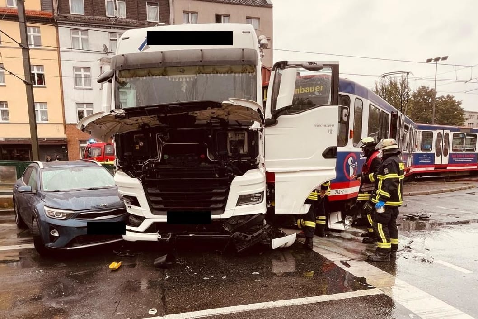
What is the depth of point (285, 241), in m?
4.625
